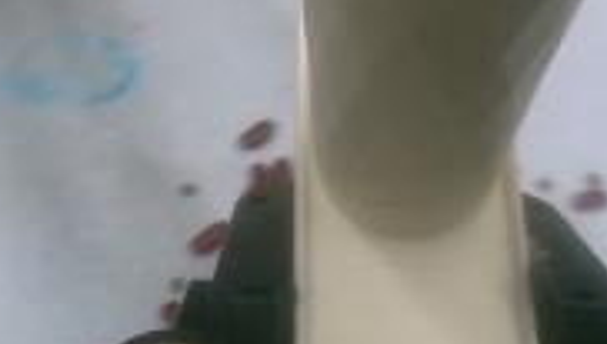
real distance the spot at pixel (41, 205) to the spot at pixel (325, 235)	19.1 cm.
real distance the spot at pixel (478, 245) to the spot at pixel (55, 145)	21.9 cm.
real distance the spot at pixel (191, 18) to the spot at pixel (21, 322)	15.7 cm.
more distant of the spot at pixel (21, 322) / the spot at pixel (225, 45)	The spot at pixel (225, 45).
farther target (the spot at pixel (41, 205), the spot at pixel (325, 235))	The spot at pixel (41, 205).
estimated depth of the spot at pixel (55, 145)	27.5 cm.
